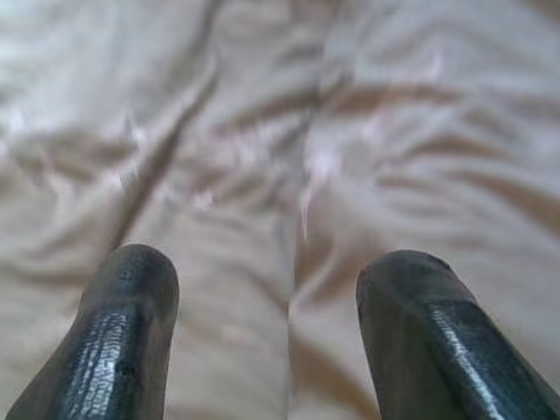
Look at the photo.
Operator: What depth would a depth sensor at the camera report for point [224, 10]?
Robot: About 512 millimeters from the camera.
Operator: How far away does point [468, 306] sit from the point where this was shot?
Robot: The camera is 78 millimeters from point [468, 306].
Operator: What distance separates point [559, 70] from the camera?
Robot: Maybe 348 millimeters.
Operator: What's the range from the camera to point [10, 243]?
Robot: Depth: 336 millimeters.
Operator: Which one is more distant from the lens: point [475, 188] or point [148, 264]?
Robot: Point [475, 188] is deeper.
Operator: Range to point [463, 84]?
Robot: That's 335 millimeters.
